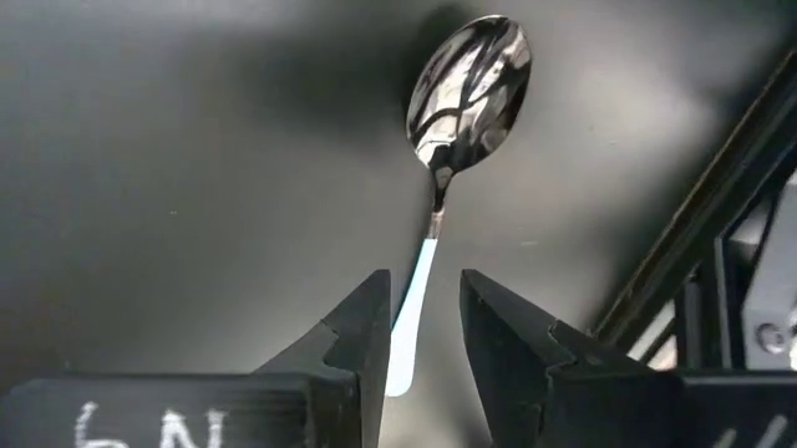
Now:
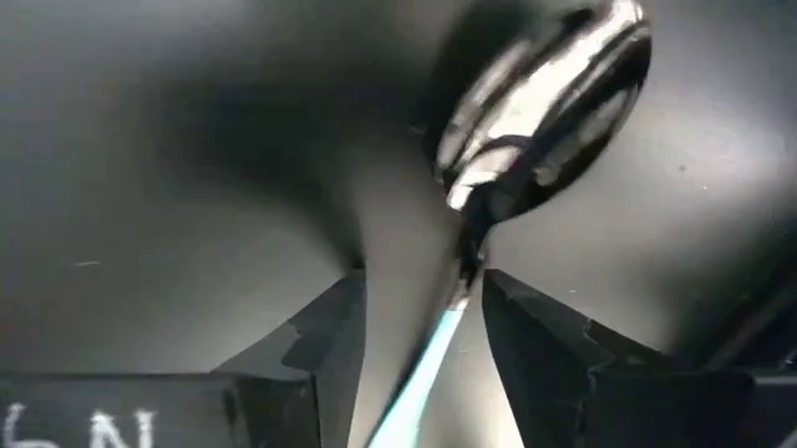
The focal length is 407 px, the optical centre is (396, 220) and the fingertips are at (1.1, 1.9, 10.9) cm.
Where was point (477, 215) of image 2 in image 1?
[441, 165]
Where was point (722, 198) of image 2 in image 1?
[627, 153]
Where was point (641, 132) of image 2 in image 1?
[553, 98]
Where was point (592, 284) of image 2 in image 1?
[536, 228]
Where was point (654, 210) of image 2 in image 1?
[574, 166]
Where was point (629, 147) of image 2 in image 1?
[544, 111]
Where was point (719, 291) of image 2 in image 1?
[634, 238]
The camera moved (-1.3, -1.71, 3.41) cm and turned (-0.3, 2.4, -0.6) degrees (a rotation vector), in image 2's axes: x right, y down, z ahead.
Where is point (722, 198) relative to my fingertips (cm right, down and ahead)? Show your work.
In image 1: (627, 153)
Lens distortion: small
With the camera's turn undone = (627, 153) rotated by (0.3, -2.4, 0.6) degrees = (606, 155)
Disparity in x = 606 - 722 = -116 px
Pixels from centre = 606 - 396 = 210 px
Depth = (focal length * move right - pixels from centre * move ahead) / disparity = (407 * (-1.3) - 210 * 3.41) / (-116) = (-529.1 - 716.1) / (-116) = -1245.2 / (-116) = 10.7 cm
Right of the camera = (x - centre x) * depth / focal length = (722 - 396) * 10.7 / 407 = 8.6 cm
Down from the camera = (y - centre y) * depth / focal length = (198 - 220) * 10.7 / 407 = -0.6 cm
Offset = (right, down, depth) - fingertips = (8.6, -0.6, 10.7) - (1.1, 1.9, 10.9) = (7.5, -2.5, -0.2) cm
Is that point where the fingertips would close? no
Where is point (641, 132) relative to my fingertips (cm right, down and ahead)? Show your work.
In image 1: (553, 98)
Lens distortion: small
With the camera's turn undone = (553, 98) rotated by (0.3, -2.4, 0.6) degrees = (535, 99)
Disparity in x = 535 - 641 = -106 px
Pixels from centre = 535 - 396 = 139 px
Depth = (focal length * move right - pixels from centre * move ahead) / disparity = (407 * (-1.3) - 139 * 3.41) / (-106) = (-529.1 - 473.99) / (-106) = -1003.09 / (-106) = 9.5 cm
Right of the camera = (x - centre x) * depth / focal length = (641 - 396) * 9.5 / 407 = 5.7 cm
Down from the camera = (y - centre y) * depth / focal length = (132 - 220) * 9.5 / 407 = -2.1 cm
Offset = (right, down, depth) - fingertips = (5.7, -2.1, 9.5) - (1.1, 1.9, 10.9) = (4.6, -4.0, -1.4) cm
Is that point where the fingertips would close? no
